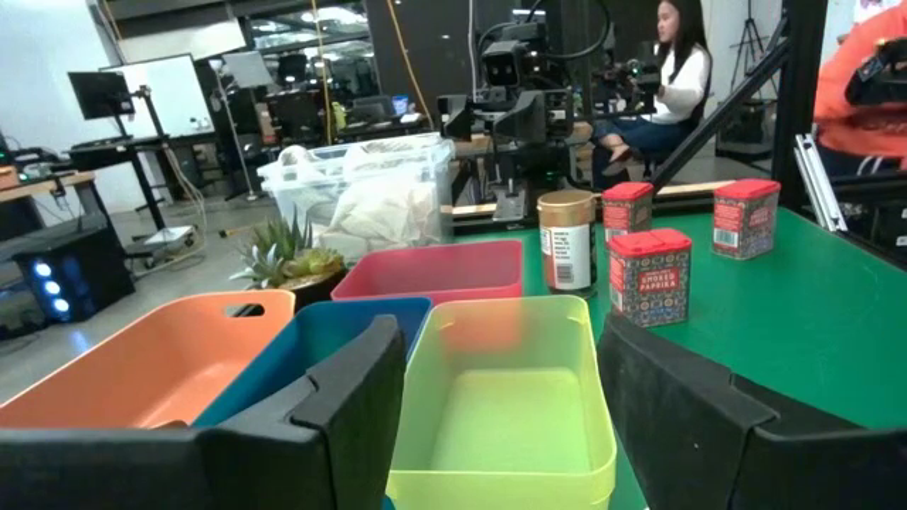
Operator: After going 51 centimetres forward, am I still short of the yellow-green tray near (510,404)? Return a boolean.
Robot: False
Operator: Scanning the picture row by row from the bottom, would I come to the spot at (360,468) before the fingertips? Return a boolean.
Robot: True.
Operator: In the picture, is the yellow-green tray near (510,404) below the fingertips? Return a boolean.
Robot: True.
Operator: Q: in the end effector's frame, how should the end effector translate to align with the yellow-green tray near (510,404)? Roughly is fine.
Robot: 4 centimetres right and 20 centimetres down.
